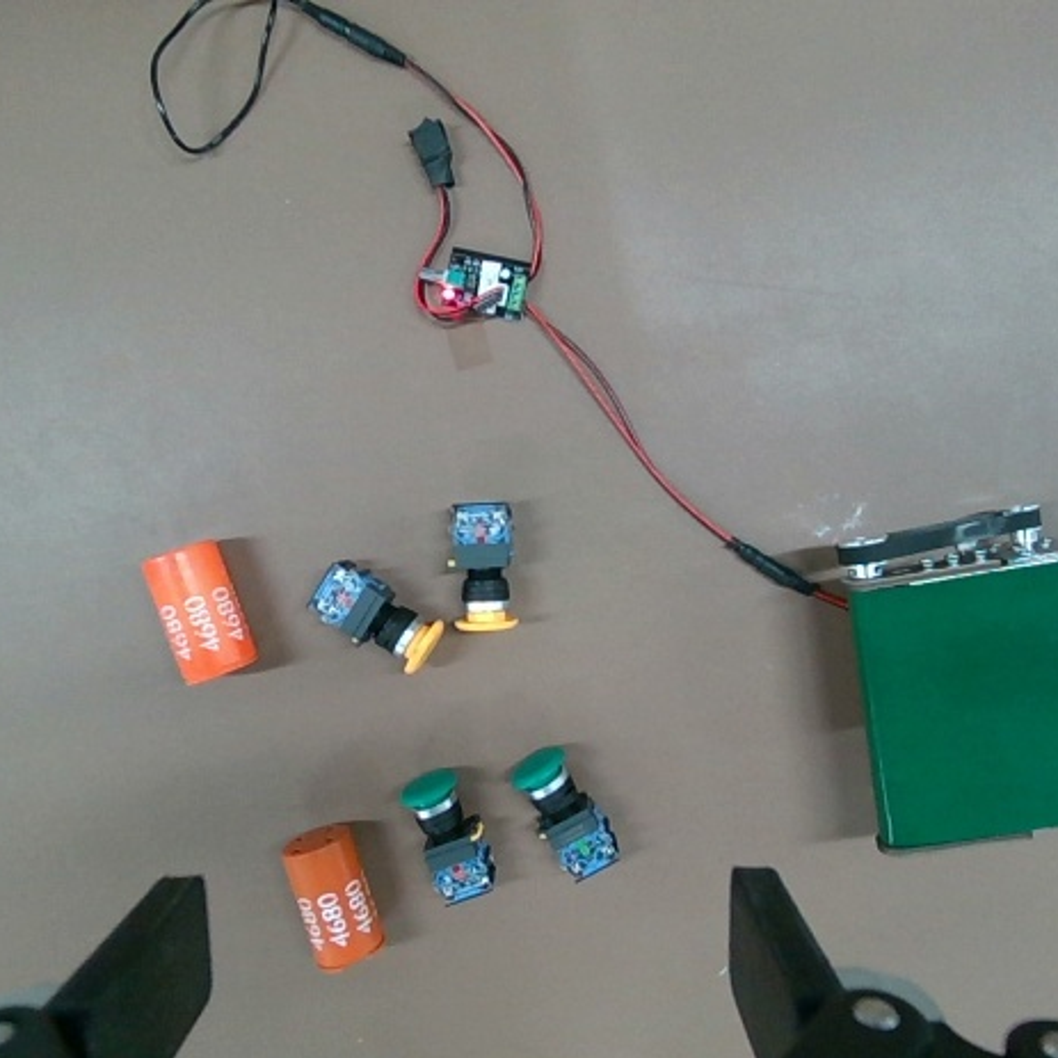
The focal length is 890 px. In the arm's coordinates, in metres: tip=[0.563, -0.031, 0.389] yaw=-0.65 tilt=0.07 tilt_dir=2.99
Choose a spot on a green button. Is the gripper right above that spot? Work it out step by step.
Green button: at (435, 787)
Going straight down, the gripper lands at: (554, 580)
Error right in the picture ≈ -0.075 m
Error up in the picture ≈ -0.126 m
Picture right, in the arm's axes = (cos(yaw), sin(yaw)) = (cos(-0.65), sin(-0.65)) = (0.796, -0.605)
Picture up, in the arm's axes = (-sin(yaw), cos(yaw)) = (0.605, 0.796)
Move = error right · picture right + error up · picture up = -0.075 · (0.796, -0.605) + (-0.126) · (0.605, 0.796) = (-0.136, -0.055) m
Target = tip + move = (0.563, -0.031) + (-0.136, -0.055) = (0.427, -0.086) m
Distance to move = √((-0.136)² + (-0.055)²) = 0.147 m
Lined up (within 0.02 m)? 0.147 ≥ 0.02, so no
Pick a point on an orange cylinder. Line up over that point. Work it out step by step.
Orange cylinder: at (190, 583)
Going straight down, the gripper lands at: (554, 580)
Error right in the picture ≈ -0.216 m
Error up in the picture ≈ 0.005 m
Picture right, in the arm's axes = (cos(yaw), sin(yaw)) = (cos(-0.65), sin(-0.65)) = (0.796, -0.605)
Picture up, in the arm's axes = (-sin(yaw), cos(yaw)) = (0.605, 0.796)
Move = error right · picture right + error up · picture up = -0.216 · (0.796, -0.605) + 0.005 · (0.605, 0.796) = (-0.169, 0.135) m
Target = tip + move = (0.563, -0.031) + (-0.169, 0.135) = (0.394, 0.104) m
Distance to move = √((-0.169)² + 0.135²) = 0.216 m
Lined up before moving (within 0.02 m)? 0.216 ≥ 0.02, so no
